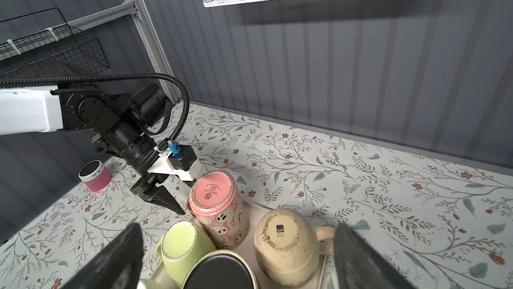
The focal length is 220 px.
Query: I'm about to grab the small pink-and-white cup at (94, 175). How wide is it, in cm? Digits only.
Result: 8.1
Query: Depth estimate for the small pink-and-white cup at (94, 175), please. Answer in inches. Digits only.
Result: 23.1
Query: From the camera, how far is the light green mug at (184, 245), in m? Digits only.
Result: 0.329
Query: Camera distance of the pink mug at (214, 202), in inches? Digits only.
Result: 13.9
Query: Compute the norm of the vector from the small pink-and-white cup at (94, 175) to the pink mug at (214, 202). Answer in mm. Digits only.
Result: 424
